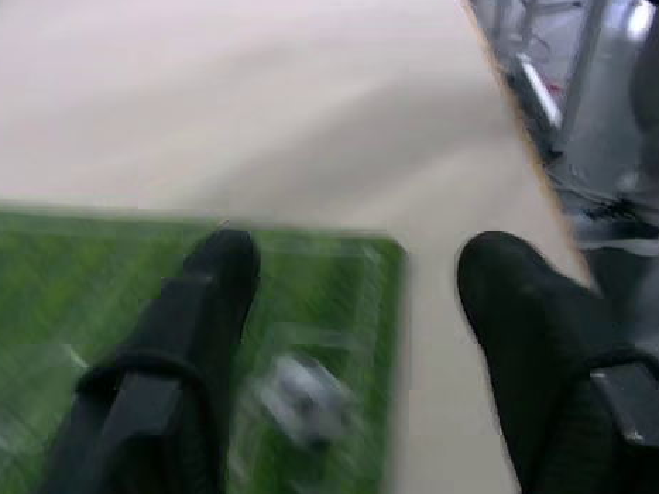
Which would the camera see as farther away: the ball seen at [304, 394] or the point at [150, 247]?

The point at [150, 247] is the more distant one.

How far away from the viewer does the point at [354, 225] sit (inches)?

About 10.3 in from the camera.

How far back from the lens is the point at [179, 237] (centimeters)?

Close to 26.2 cm.

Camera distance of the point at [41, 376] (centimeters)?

19.9 cm, roughly.

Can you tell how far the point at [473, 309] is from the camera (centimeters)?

Estimated at 10.3 cm.

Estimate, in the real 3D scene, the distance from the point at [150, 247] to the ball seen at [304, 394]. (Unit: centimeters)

Approximately 11.6 cm.

